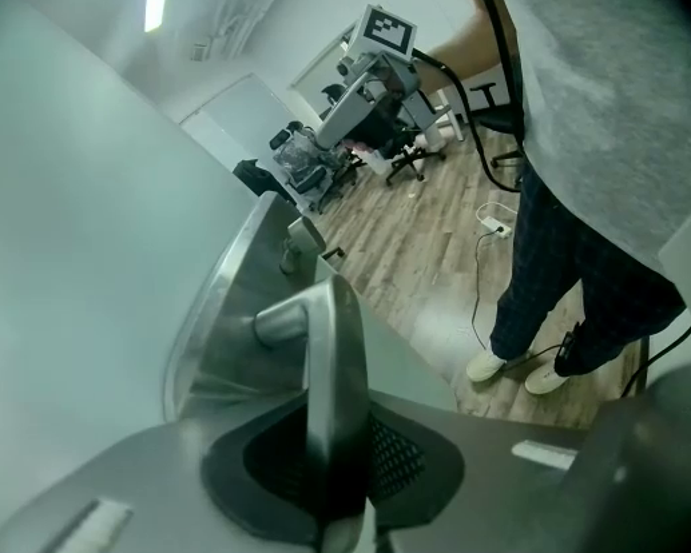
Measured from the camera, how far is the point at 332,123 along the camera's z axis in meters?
0.210

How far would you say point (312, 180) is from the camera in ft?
8.260

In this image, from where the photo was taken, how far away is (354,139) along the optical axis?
0.840 ft

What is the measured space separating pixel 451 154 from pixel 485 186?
0.702 metres

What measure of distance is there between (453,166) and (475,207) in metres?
0.637

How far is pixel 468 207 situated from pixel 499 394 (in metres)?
1.151

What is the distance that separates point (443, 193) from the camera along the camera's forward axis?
1.481 m

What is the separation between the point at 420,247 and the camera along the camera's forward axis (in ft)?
4.351

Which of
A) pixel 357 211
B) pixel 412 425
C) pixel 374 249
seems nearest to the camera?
pixel 412 425

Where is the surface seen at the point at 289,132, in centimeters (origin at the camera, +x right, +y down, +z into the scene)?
(-72.9, -198.0, 236.6)

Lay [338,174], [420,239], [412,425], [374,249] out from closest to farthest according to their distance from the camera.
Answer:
[412,425]
[420,239]
[374,249]
[338,174]

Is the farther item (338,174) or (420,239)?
(338,174)

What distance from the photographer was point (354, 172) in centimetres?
276.8

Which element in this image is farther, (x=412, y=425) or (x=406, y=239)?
(x=406, y=239)

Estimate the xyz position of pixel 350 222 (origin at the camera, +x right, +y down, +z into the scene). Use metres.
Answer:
(0.059, -0.565, 2.057)

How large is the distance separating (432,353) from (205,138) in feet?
11.165

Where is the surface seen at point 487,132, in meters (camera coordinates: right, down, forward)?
(1.435, -1.445, 1.570)

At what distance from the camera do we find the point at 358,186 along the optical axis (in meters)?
2.469

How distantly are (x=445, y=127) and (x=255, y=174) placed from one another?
2.152 m

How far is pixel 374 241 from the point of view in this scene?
65.11 inches

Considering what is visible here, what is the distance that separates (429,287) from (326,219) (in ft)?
5.601

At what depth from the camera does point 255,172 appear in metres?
1.320

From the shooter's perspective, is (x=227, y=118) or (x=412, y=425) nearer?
(x=412, y=425)
